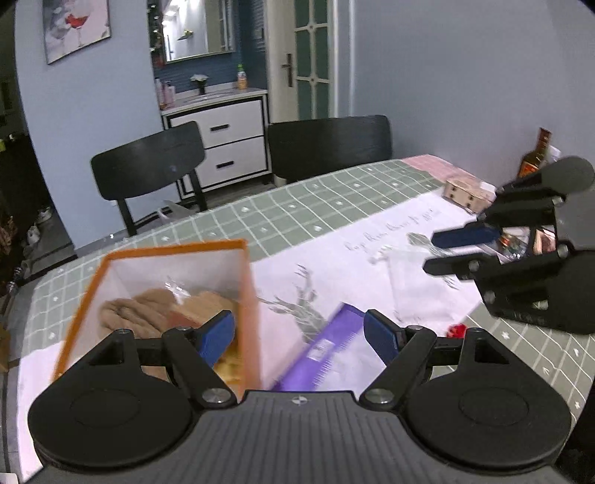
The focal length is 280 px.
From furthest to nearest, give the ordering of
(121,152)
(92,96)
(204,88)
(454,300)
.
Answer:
(204,88), (92,96), (121,152), (454,300)

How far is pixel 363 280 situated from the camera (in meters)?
0.43

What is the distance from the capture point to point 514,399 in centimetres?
4.4

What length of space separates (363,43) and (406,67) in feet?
0.84

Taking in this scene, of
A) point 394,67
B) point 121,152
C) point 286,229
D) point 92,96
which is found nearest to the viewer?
point 286,229

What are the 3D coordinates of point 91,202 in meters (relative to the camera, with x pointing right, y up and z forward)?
(-1.384, 0.312, 1.445)

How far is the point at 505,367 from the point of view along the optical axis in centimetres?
5.7

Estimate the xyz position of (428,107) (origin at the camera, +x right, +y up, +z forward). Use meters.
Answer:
(0.445, 0.491, 0.801)

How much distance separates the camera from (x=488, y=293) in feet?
0.43

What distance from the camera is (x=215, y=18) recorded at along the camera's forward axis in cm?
154.4

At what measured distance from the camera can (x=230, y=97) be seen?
164.7cm

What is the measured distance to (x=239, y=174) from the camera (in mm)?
2001

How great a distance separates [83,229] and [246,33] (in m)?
1.88

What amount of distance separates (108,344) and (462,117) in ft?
3.17

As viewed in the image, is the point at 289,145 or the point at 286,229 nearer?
the point at 286,229

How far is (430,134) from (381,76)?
0.32 meters

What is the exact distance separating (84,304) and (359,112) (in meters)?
1.22

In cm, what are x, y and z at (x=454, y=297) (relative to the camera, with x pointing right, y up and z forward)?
(23.8, -7.4, 37.7)

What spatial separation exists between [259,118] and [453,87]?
1.46 meters

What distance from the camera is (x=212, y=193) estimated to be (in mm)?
2048

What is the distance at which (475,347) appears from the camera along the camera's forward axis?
7.6 cm

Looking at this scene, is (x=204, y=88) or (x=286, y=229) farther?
(x=204, y=88)
